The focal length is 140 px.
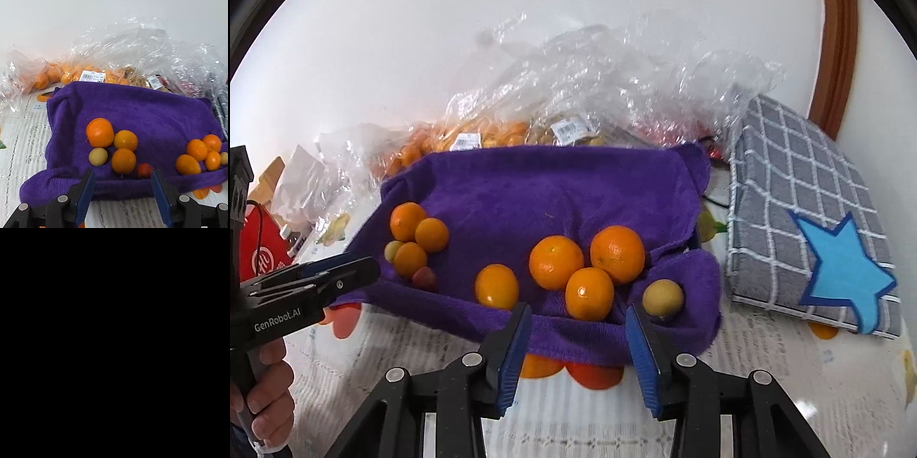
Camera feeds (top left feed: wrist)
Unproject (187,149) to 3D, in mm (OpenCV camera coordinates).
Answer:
(126, 58, 207)

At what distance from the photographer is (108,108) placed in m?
0.270

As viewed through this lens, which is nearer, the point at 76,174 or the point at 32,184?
the point at 32,184

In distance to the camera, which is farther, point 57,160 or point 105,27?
point 105,27

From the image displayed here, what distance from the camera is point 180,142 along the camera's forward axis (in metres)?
0.231

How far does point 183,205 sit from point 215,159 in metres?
0.181

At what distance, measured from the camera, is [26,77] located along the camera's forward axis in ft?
0.802

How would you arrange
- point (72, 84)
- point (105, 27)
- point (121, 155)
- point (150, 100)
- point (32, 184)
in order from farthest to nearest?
point (105, 27)
point (150, 100)
point (72, 84)
point (121, 155)
point (32, 184)

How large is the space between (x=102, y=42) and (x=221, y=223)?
0.399 meters

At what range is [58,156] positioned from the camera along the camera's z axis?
149 millimetres

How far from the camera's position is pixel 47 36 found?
1.027ft

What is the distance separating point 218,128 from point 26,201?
37.4 centimetres

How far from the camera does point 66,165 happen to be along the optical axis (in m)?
0.155

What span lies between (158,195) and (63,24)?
0.413 metres

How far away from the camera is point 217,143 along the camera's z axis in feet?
0.649

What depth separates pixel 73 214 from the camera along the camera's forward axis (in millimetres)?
61

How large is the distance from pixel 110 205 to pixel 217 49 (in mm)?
637

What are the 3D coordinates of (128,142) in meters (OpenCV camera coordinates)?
(0.020, 0.039, 0.183)

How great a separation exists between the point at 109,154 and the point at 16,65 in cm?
25.6

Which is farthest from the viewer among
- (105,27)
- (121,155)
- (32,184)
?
(105,27)

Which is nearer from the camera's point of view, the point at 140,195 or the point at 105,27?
the point at 140,195

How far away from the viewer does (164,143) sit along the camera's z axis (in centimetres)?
22.4

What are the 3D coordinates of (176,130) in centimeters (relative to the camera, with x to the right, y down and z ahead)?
(12.4, 3.0, 25.5)
